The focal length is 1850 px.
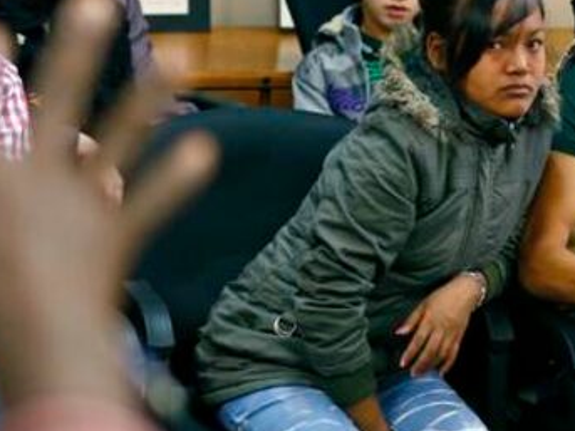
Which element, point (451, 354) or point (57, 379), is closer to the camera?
point (57, 379)

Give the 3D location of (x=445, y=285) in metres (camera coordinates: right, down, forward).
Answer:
(0.27, 0.12, 3.20)

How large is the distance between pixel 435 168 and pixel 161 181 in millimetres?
2362

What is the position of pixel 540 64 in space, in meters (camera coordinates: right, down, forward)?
(0.43, -0.26, 3.19)

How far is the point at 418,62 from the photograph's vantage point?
3.19 meters

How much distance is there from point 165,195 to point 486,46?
242 centimetres

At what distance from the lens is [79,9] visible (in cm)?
76

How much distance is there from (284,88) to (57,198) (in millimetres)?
4066

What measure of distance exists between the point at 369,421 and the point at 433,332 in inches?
7.7

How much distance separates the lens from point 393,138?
3093 millimetres

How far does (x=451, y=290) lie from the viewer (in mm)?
3179

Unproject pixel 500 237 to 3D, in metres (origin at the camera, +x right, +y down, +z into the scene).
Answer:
(0.37, 0.04, 3.27)

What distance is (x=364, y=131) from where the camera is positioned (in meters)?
3.14

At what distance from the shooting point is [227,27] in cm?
555

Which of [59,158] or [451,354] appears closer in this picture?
[59,158]

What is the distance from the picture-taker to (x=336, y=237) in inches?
120

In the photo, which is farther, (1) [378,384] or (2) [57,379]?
(1) [378,384]

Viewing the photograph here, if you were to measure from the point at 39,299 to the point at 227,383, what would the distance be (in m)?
2.42

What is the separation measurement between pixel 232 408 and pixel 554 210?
2.36ft

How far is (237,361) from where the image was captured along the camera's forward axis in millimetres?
3101

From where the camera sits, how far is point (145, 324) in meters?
3.06
